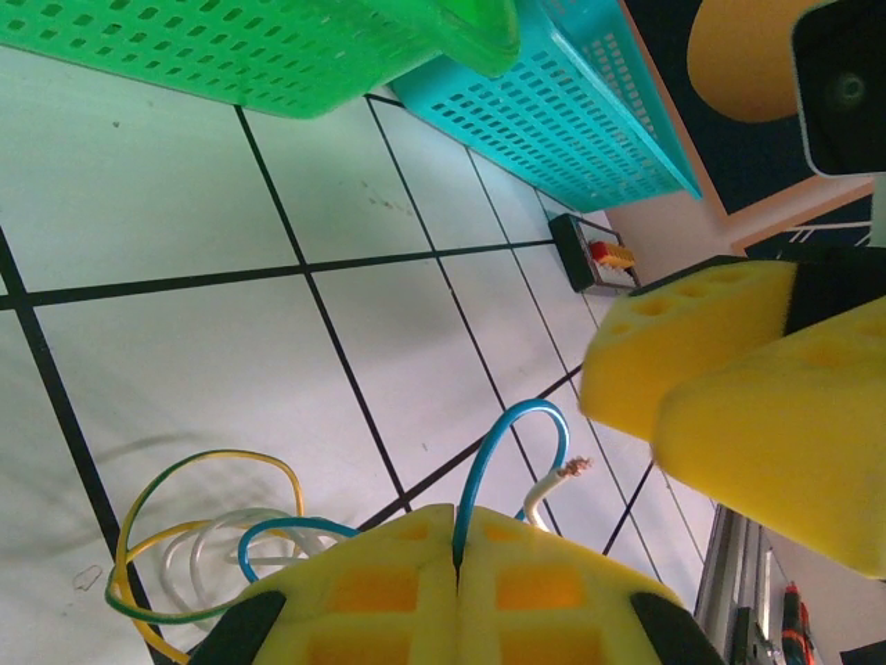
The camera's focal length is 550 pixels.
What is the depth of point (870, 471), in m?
0.080
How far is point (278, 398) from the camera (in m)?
0.187
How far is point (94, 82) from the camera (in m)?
0.176
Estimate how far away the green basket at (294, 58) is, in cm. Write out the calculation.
Real size ≈ 15.1 cm
Edges: (61, 58), (515, 58)
Apparent size = 515 - 61 = 454 px
Distance = focal length * real size / apparent size = 550 * 15.1 / 454 = 18.3 cm
